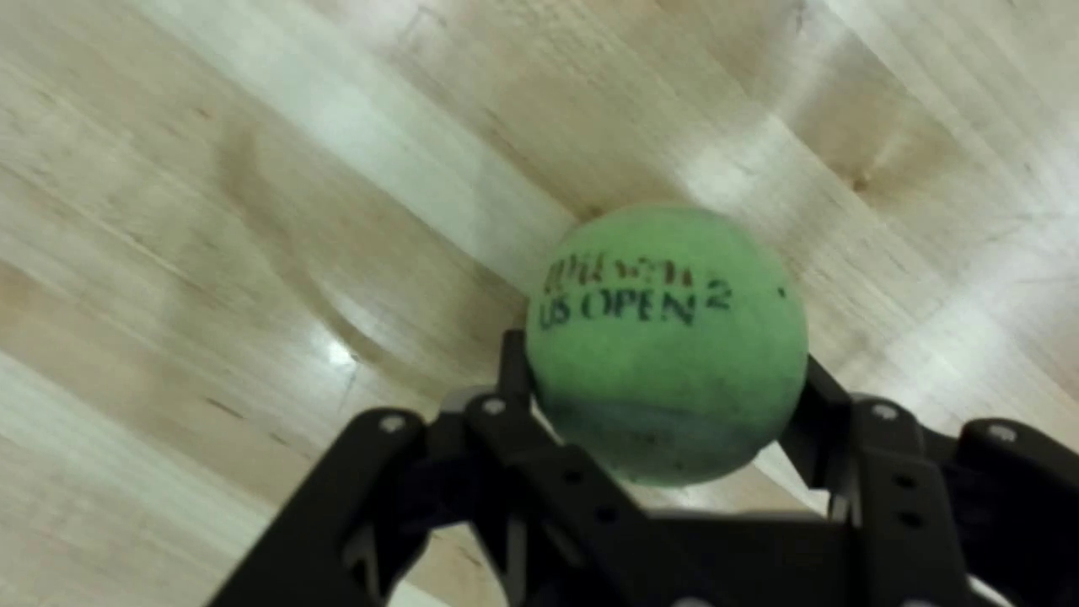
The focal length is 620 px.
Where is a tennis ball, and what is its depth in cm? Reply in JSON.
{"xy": [666, 337], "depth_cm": 11.5}
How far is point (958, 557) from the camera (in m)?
0.08
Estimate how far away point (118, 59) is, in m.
0.15
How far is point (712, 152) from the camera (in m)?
0.17
